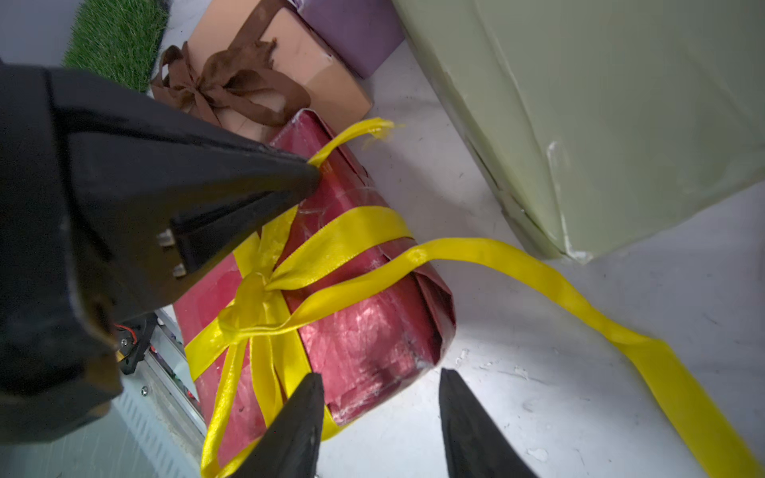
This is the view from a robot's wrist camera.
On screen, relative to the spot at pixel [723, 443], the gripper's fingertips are higher.
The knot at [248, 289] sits 7 cm from the gripper's fingertips.
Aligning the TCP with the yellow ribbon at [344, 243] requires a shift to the left.
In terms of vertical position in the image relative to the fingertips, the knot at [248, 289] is further up.
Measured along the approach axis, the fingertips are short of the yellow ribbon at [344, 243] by 4 cm.
